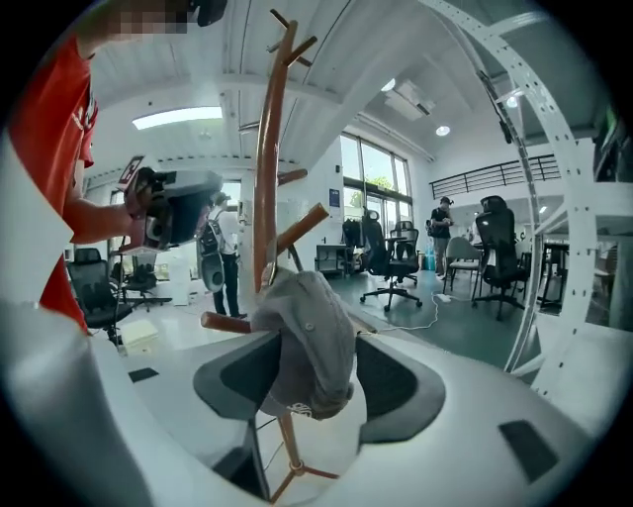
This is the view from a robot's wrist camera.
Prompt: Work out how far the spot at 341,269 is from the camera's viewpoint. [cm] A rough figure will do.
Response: 377 cm, roughly.

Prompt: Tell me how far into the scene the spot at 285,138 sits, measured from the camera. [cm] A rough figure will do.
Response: About 215 cm from the camera.

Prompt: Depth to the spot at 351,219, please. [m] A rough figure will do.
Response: Somewhere near 3.89 m.

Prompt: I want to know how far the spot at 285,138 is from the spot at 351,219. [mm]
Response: About 2497 mm.

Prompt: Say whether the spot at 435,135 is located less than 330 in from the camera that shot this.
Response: Yes.

